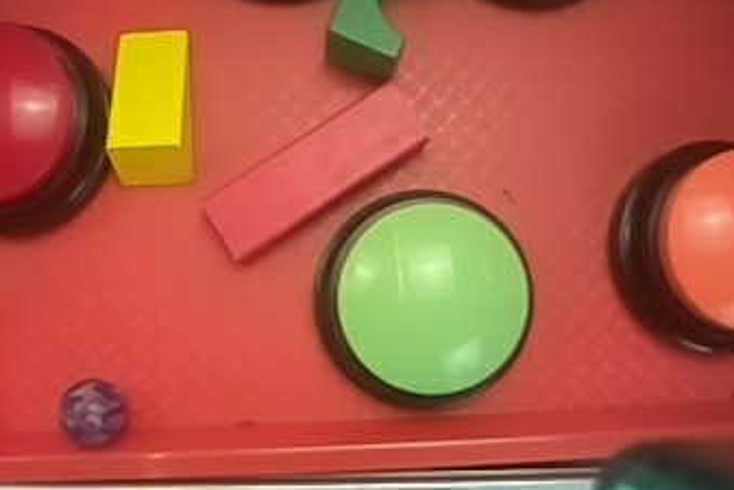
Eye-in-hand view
Please report the distance between the lens and the ball. I need it in centimetres. Digits only.
=> 27.6
Do you know how wide the ball is, in centimetres? Digits only.
=> 2.6
